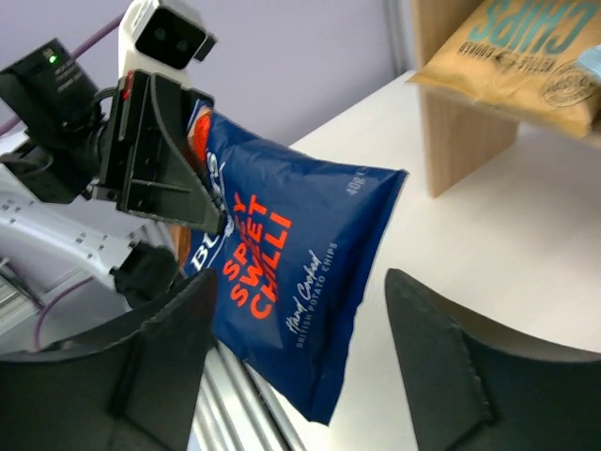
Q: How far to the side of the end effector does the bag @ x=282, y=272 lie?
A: 0.009 m left.
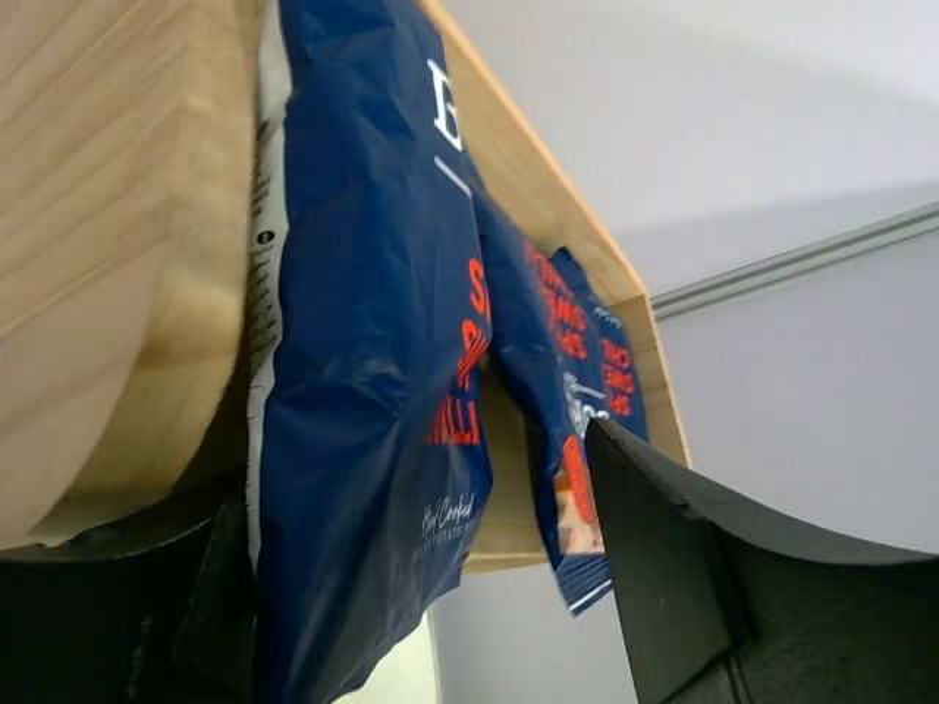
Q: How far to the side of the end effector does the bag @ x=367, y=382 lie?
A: 0.014 m left.
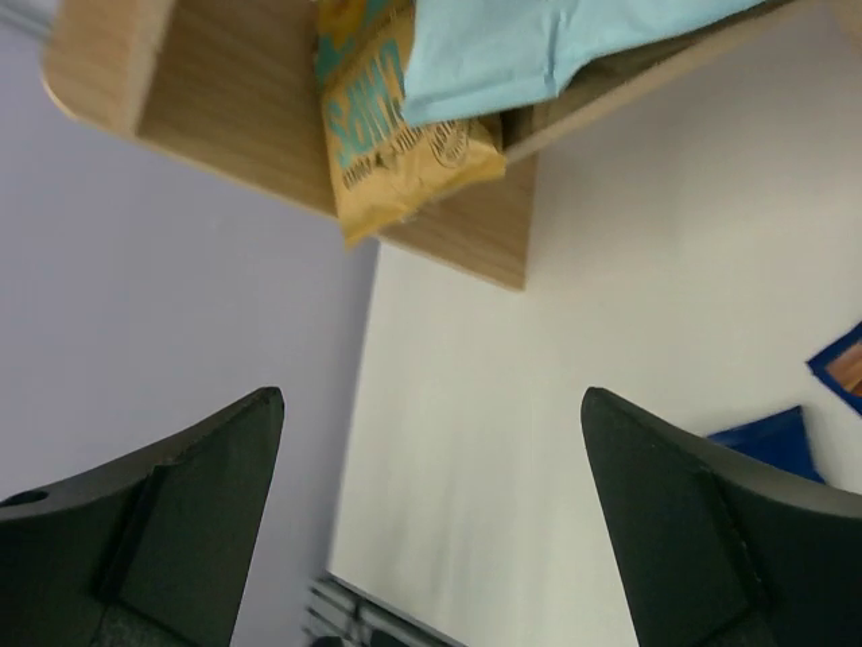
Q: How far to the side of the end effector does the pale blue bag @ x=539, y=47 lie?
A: 0.053 m right.
